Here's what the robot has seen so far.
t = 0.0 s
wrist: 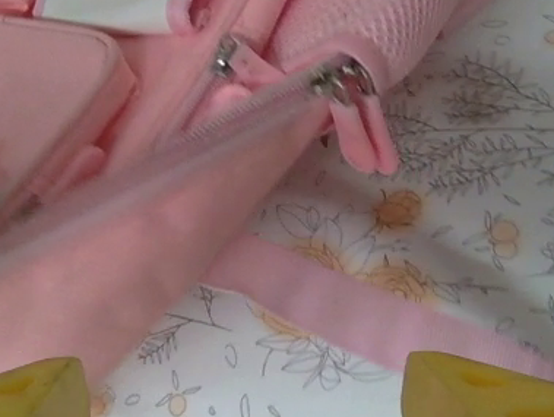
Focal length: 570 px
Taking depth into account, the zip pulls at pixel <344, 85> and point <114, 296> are 3.8 inches apart.
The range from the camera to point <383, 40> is 7.2 inches.
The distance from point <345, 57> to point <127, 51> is 4.6 inches.
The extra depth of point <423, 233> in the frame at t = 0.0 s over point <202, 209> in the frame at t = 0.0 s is 2.8 inches.
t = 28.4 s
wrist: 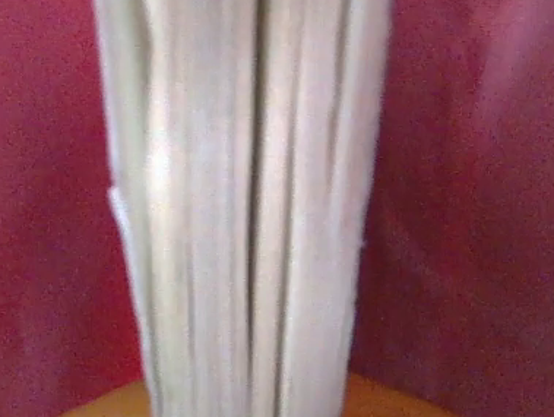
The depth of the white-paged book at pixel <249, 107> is 1.9 inches.
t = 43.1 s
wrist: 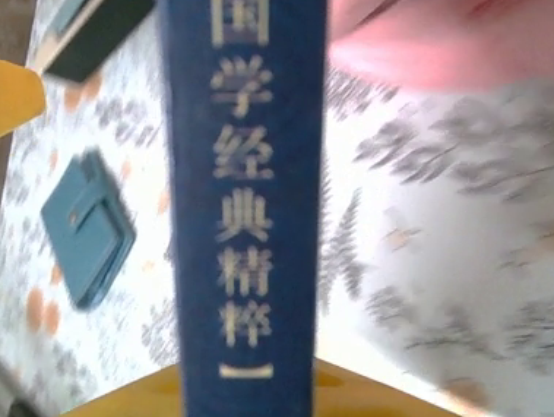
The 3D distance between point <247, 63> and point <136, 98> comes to 15.5 inches.
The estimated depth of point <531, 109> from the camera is 8.2 inches.
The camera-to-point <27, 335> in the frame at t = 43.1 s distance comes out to 20.4 inches.
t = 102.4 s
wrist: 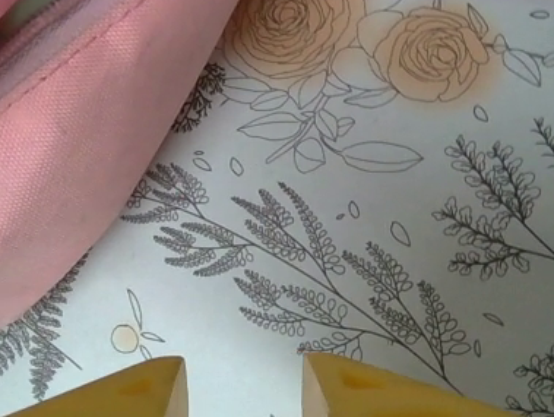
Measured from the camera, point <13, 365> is 6.6 inches away.
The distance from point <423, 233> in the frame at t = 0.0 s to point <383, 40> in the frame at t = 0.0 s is 3.9 inches.
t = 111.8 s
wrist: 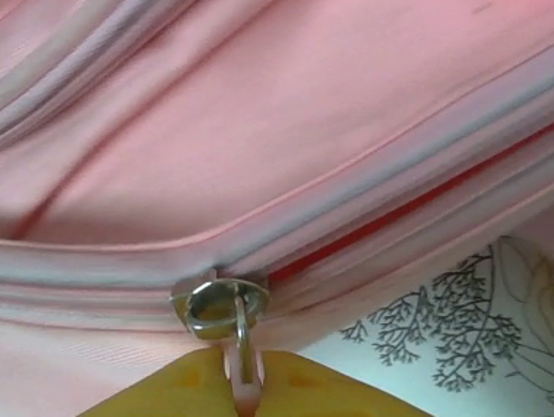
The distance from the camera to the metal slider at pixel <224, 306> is 3.6 inches.
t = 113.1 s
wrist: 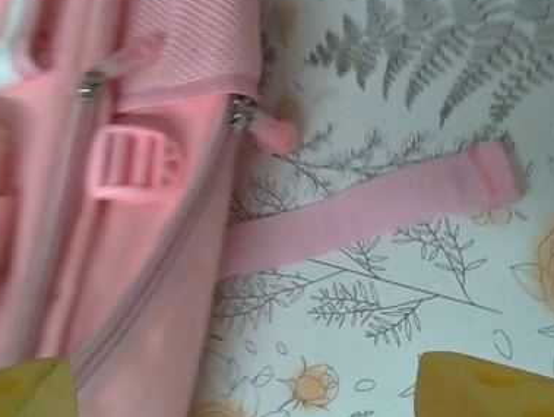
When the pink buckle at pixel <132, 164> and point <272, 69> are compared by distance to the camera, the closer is the pink buckle at pixel <132, 164>.
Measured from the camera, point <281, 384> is 9.9 inches away.
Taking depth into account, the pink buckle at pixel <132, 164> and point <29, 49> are 3.3 inches apart.
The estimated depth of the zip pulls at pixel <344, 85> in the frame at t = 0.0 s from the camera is 6.9 inches.
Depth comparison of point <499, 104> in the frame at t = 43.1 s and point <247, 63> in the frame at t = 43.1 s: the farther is point <499, 104> in the frame at t = 43.1 s.
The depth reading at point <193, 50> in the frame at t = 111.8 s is 3.9 inches.
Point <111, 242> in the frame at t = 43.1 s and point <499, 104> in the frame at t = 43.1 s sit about 10.8 inches from each other.
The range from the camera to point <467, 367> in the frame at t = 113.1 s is 3.4 inches.
